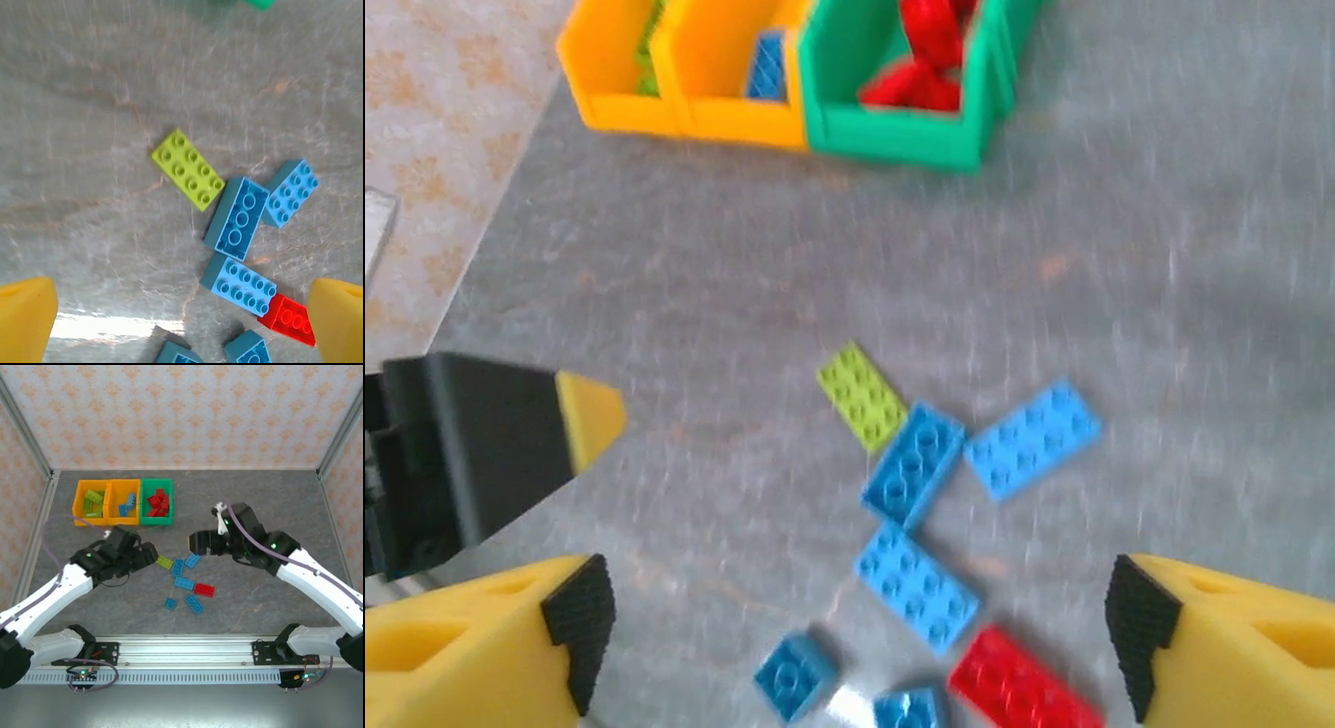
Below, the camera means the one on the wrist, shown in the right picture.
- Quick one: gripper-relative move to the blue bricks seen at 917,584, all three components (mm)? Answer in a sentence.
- I can touch the blue bricks seen at 917,584 with my fingertips by moving 31 mm right, 164 mm down and 153 mm forward.
